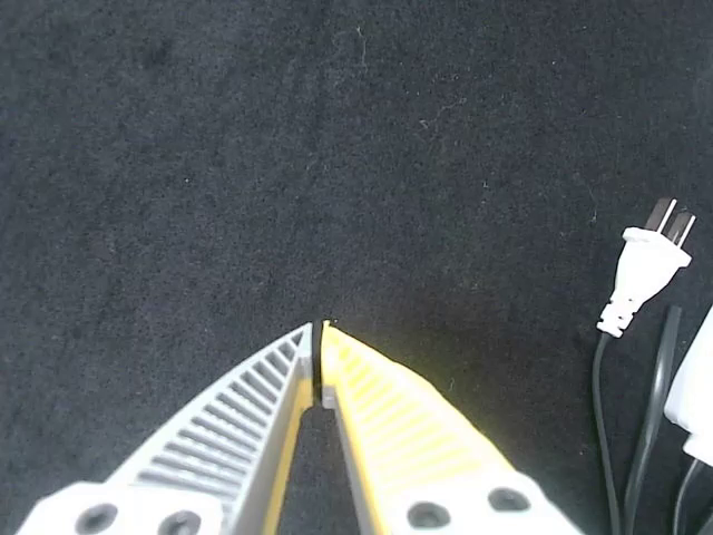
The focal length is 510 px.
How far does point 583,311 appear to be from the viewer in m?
0.19

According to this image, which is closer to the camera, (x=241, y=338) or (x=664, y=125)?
(x=241, y=338)

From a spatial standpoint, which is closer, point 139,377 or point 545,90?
point 139,377

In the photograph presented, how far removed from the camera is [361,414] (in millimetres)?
100

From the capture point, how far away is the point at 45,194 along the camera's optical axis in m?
0.18

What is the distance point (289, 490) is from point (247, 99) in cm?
13.9

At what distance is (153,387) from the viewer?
17.3 centimetres

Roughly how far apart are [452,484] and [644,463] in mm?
142

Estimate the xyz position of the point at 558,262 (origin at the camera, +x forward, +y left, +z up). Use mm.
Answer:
(188, -79, -1)

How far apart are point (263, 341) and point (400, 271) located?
0.180ft

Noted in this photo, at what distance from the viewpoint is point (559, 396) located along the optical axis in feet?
0.59

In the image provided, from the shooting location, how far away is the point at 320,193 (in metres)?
0.19

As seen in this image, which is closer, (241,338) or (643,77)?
(241,338)

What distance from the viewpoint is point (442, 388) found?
0.587 feet

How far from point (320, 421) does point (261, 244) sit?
65mm

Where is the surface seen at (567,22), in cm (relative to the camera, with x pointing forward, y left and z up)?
(20.1, -8.8, 9.4)

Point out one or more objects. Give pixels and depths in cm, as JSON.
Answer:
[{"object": "black cloth table", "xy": [224, 167], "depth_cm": 18.5}]

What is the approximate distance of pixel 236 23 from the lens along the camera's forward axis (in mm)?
193
